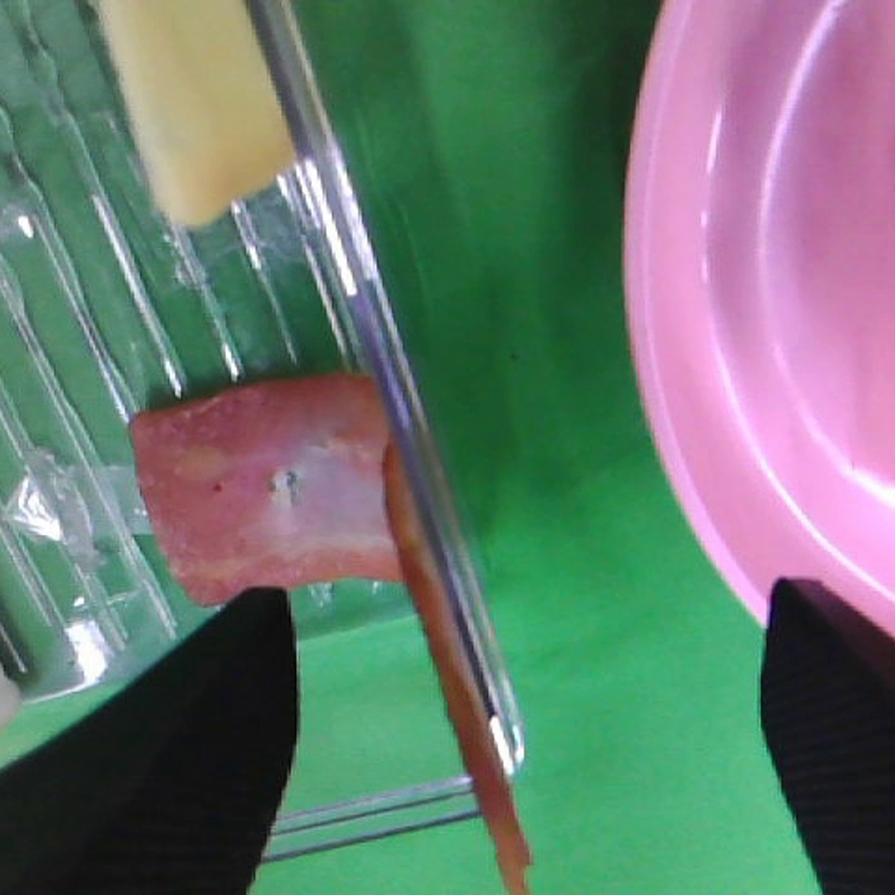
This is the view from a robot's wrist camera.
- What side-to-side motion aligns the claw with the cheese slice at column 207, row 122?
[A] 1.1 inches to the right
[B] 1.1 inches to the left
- B
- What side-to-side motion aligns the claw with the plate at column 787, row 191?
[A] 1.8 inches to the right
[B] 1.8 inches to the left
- A
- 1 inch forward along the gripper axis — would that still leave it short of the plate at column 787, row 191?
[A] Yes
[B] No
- A
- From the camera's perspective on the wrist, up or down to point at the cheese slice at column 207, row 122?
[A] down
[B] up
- B
